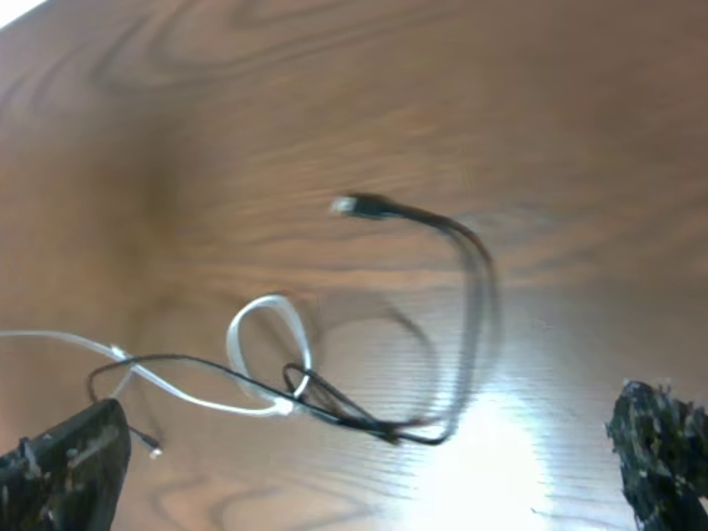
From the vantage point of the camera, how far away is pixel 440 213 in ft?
1.125

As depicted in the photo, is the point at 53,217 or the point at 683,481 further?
the point at 53,217

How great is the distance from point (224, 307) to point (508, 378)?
10.30 inches

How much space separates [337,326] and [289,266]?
0.217 ft

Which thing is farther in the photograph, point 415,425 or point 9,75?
point 9,75

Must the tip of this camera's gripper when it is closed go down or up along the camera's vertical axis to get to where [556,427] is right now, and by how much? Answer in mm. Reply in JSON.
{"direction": "down", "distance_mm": 75}

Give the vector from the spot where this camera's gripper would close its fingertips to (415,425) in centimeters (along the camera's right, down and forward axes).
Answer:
(4.7, 9.0, 27.7)

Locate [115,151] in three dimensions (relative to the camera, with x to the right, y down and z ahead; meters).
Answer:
(-0.249, -0.120, 0.501)

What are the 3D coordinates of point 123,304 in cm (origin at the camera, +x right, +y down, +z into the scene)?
(-25.2, 4.3, 52.4)

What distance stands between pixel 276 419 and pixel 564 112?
0.343 m

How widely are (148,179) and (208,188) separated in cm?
8.3

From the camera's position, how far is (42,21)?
534mm

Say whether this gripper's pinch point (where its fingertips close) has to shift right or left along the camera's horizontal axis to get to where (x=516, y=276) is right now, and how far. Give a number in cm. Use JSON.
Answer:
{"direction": "right", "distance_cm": 10.9}

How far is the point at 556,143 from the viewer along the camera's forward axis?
0.301m

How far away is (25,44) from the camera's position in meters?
0.554

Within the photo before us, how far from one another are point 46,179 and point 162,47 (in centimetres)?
23.9

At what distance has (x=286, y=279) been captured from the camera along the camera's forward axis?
415mm

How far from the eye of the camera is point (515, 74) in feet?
1.008

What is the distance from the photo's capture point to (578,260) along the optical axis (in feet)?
0.993

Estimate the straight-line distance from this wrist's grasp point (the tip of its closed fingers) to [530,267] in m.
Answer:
0.254

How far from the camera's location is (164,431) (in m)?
0.517

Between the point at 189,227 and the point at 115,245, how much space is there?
0.378ft

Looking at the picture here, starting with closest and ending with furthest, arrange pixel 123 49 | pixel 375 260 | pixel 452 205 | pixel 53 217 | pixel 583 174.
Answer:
1. pixel 583 174
2. pixel 452 205
3. pixel 375 260
4. pixel 123 49
5. pixel 53 217

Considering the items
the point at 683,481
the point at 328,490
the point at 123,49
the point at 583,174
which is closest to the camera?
the point at 683,481

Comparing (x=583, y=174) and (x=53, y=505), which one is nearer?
(x=53, y=505)

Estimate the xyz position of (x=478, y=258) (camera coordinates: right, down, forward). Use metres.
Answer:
(0.087, -0.005, 0.333)

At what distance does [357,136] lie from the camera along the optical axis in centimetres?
36.7
